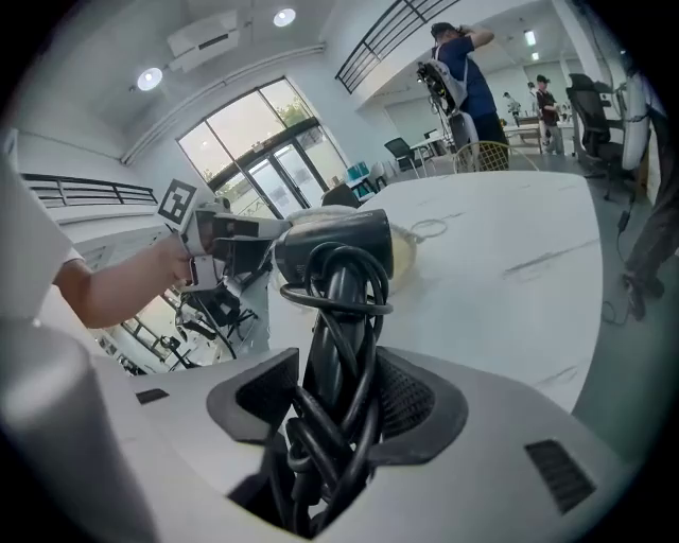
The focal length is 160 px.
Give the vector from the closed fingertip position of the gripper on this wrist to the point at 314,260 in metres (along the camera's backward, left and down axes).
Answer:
(-0.009, 0.009, -0.059)

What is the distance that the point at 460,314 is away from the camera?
151 mm

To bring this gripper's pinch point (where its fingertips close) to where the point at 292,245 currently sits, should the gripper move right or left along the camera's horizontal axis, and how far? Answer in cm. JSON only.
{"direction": "left", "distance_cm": 2.9}

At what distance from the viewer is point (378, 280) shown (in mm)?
108

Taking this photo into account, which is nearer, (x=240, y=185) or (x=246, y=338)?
(x=246, y=338)

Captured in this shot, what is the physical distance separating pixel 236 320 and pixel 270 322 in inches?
80.31

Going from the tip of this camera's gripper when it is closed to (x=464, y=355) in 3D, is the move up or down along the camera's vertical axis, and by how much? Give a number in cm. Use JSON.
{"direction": "down", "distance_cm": 3.2}

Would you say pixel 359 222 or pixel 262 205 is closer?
pixel 359 222

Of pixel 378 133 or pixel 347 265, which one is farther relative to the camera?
pixel 378 133

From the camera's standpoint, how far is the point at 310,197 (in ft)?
14.446

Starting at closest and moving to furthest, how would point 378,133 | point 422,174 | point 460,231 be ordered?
point 460,231
point 422,174
point 378,133

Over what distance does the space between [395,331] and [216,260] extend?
0.829 ft

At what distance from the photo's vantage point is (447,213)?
0.297 meters

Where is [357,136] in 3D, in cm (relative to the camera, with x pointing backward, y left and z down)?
(-398.2, -60.2, -396.4)

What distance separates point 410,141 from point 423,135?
94.0cm

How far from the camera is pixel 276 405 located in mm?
69

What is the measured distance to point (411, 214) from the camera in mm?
381

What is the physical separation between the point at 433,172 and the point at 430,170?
0.074m

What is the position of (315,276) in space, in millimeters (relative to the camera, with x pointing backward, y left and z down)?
(-115, 15, 5)

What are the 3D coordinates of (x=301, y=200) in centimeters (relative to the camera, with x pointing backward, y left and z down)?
(-432.4, 99.7, -193.4)

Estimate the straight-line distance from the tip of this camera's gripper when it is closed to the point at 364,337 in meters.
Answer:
0.029

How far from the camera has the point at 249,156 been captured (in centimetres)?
342.5

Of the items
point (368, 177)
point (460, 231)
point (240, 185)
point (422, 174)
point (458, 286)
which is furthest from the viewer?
point (240, 185)

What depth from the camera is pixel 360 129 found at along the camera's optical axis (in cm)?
394.9

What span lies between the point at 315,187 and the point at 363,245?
16.142 ft

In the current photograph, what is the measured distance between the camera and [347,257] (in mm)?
109

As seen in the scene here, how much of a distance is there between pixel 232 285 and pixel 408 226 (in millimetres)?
4383
